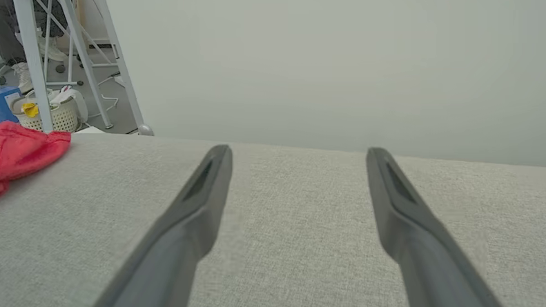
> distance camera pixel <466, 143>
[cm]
Approximately 53.4 cm
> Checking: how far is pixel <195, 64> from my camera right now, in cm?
Approximately 69.0 cm
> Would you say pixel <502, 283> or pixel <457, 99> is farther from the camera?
Pixel <457, 99>
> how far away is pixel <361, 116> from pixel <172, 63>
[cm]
Approximately 40.9 cm
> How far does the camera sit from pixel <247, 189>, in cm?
Approximately 36.7 cm
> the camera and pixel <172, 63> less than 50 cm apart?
Nope
